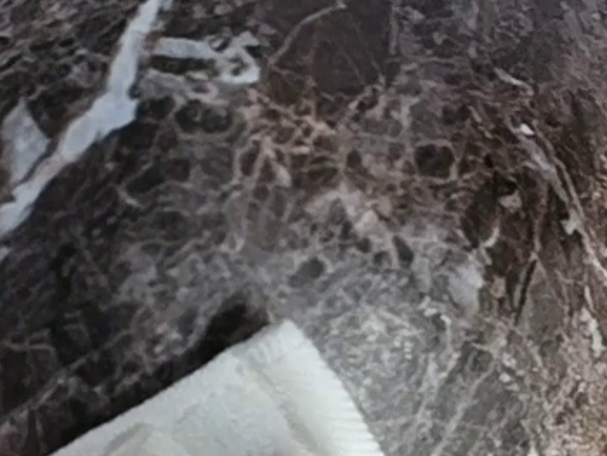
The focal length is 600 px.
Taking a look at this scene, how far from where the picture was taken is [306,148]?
0.115 metres

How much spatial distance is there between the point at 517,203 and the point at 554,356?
41 mm

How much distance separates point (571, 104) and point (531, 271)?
0.048 metres

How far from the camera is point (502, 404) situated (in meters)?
0.134

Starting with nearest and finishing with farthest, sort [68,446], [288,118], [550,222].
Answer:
[68,446], [288,118], [550,222]

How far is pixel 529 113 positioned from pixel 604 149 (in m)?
0.032

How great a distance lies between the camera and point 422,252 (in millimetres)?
126

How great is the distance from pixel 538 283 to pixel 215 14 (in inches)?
3.87

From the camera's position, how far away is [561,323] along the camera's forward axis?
5.66 inches

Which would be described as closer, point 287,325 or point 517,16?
point 287,325

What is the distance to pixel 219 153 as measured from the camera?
4.24 inches

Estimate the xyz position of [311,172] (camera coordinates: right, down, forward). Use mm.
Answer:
(2, -11, 115)

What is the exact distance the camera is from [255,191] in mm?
110

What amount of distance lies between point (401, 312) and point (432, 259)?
1.4 cm

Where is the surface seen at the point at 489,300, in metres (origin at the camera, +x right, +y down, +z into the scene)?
(0.043, 0.017, 0.133)

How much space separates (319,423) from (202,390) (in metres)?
0.024

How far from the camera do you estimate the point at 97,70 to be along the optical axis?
0.323ft

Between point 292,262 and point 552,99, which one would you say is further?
point 552,99

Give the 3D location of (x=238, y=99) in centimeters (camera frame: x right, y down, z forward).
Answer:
(-1.2, -2.4, 11.0)

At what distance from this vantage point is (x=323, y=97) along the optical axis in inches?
4.62

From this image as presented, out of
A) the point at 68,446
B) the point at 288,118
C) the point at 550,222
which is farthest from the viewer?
the point at 550,222

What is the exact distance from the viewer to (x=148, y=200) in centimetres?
10.2
